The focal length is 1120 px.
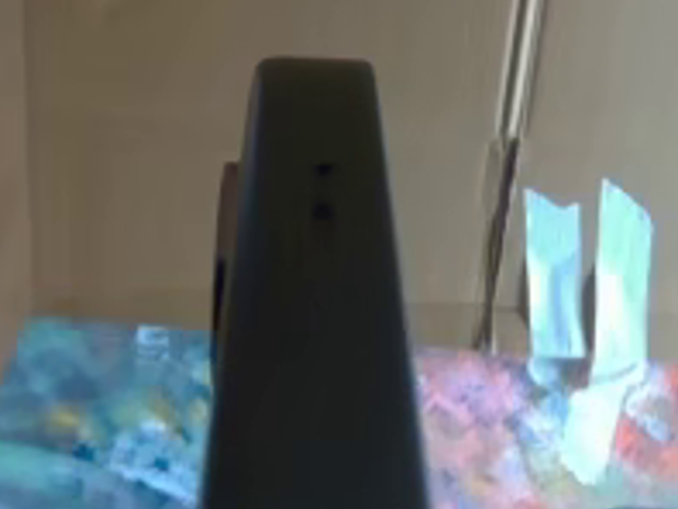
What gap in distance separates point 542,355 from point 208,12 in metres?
0.469

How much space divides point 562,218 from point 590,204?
0.091ft

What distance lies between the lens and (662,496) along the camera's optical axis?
1210 mm

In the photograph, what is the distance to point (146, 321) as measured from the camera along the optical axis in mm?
1093

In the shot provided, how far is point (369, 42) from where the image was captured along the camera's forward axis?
3.223 ft

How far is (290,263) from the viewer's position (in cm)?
9.1

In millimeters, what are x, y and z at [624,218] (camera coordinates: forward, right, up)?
(1065, 262, 35)

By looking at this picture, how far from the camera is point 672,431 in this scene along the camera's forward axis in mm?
1173

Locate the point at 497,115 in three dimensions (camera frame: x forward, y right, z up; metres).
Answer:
(1.015, 0.140, 0.126)

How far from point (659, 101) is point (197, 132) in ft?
1.352

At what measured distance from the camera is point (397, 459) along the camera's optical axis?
0.077m

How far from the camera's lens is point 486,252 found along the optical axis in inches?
42.31

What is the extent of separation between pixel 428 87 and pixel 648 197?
0.232 m

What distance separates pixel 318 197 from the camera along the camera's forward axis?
0.099 m

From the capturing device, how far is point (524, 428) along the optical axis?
1166 mm

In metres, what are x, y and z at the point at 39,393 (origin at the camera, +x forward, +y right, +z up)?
(1.153, -0.312, -0.144)

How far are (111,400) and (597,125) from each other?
55.6 cm

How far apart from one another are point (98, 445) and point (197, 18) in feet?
1.587
